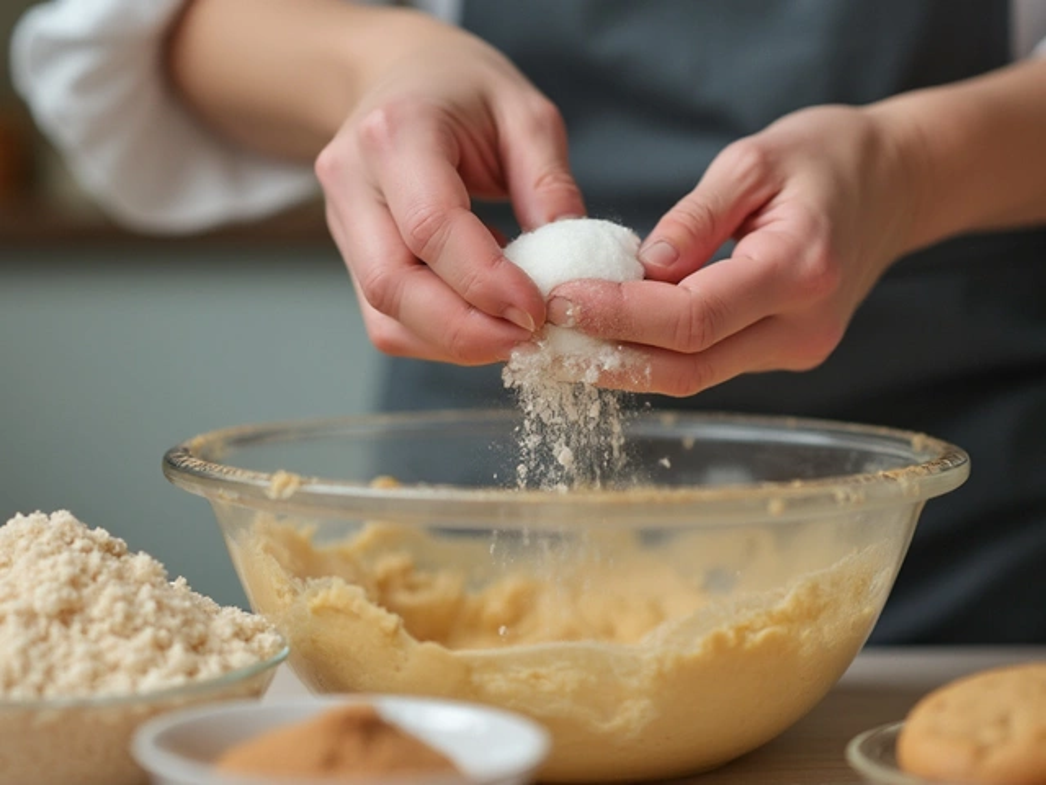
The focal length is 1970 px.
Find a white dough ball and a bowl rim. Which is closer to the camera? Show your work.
White dough ball: at (572, 265), depth ≈ 63.5 cm
Bowl rim: at (484, 501), depth ≈ 56.5 cm
Compare the depths: 56.5 < 63.5
Answer: bowl rim
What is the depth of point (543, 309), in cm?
62.5
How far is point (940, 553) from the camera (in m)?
0.887
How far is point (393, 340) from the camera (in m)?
0.696
